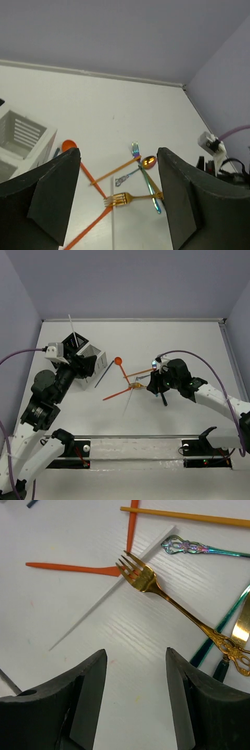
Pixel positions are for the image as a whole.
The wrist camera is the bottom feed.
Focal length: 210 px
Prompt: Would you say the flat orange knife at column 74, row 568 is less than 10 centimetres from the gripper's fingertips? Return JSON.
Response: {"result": false}

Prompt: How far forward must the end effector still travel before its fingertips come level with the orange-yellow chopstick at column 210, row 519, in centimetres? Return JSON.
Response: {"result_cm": 13}

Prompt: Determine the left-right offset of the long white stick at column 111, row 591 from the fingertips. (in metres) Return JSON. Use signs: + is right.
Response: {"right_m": -0.03}

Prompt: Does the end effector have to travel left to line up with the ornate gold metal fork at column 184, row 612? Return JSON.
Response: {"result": false}

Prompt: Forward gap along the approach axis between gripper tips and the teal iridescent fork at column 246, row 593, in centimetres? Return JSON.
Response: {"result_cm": 7}

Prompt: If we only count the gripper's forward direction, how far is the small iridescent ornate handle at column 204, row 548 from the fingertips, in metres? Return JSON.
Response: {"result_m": 0.12}

